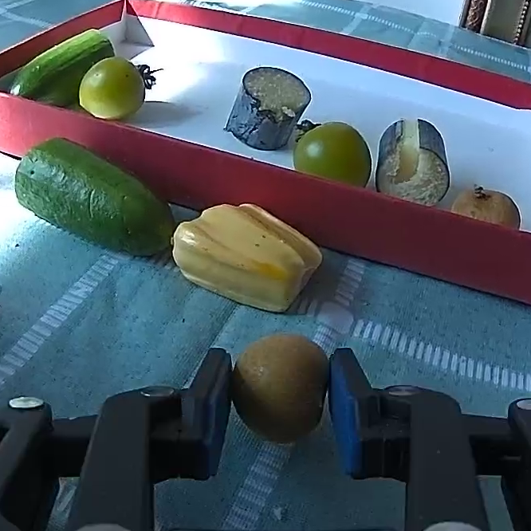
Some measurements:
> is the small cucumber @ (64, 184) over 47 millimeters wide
Nope.
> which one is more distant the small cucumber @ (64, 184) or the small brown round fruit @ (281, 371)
The small cucumber.
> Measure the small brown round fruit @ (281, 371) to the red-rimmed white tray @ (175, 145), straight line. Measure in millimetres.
~132 millimeters.
